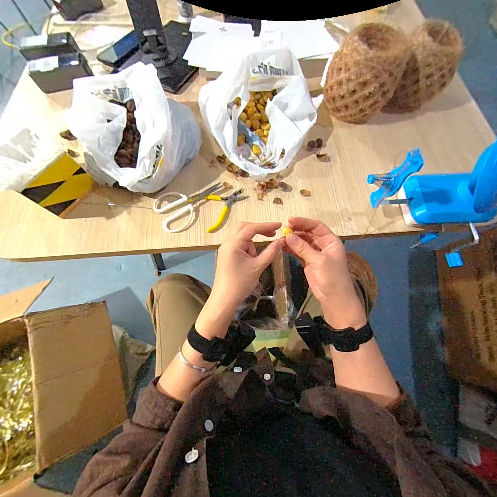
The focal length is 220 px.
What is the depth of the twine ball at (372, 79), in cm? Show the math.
Edges: (388, 24), (340, 120)
Physical size parallel to the image plane ≈ 23.8 cm
Apparent size = √((388 − 340)² + (120 − 24)²) = 107 px
Depth = focal length × physical size ÷ apparent size = 220 × 23.8 ÷ 107 = 48.9 cm
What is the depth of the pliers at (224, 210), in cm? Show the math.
Edges: (200, 199), (243, 191)
Physical size parallel to the image plane ≈ 9.0 cm
Apparent size = √((243 − 200)² + (199 − 191)²) = 44 px
Depth = focal length × physical size ÷ apparent size = 220 × 9.0 ÷ 44 = 45.0 cm
